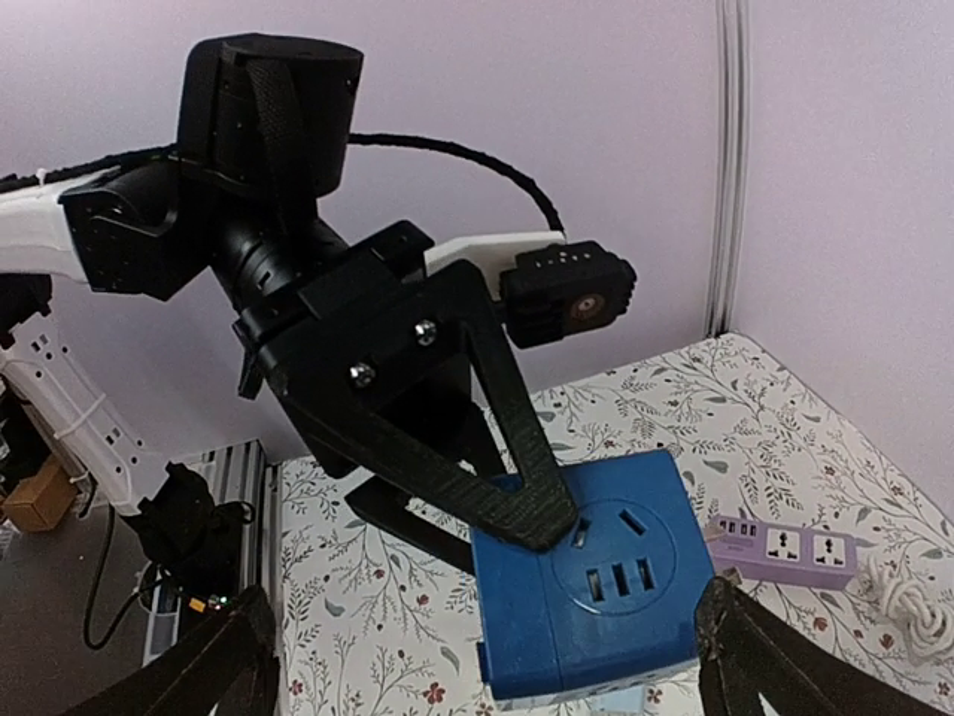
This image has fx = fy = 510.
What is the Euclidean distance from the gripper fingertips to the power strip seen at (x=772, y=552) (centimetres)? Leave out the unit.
42.5
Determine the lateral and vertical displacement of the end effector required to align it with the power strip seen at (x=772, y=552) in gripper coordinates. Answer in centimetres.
right by 27.2, down by 24.4
